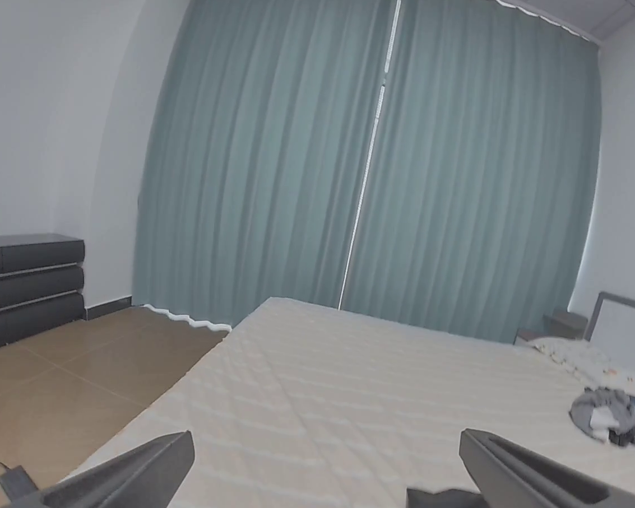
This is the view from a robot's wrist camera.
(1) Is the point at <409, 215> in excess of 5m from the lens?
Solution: nope
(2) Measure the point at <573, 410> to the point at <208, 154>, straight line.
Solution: About 2.41m, straight-line.
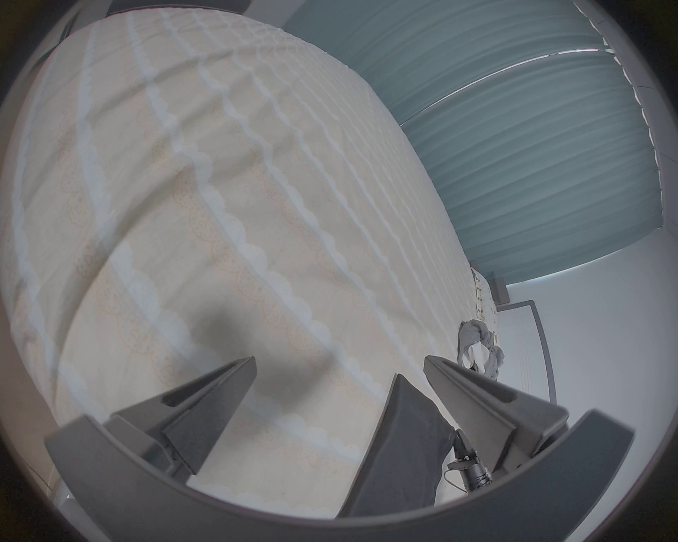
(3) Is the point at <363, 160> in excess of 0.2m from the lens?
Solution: yep
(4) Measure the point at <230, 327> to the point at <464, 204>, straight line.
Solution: About 1.70m, straight-line.
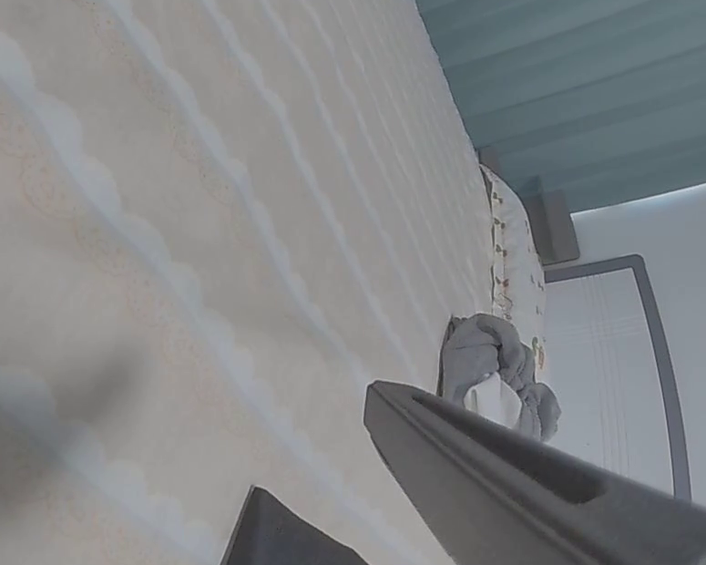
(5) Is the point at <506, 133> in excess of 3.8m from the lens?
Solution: nope
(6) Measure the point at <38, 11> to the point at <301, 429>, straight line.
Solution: About 0.26m, straight-line.
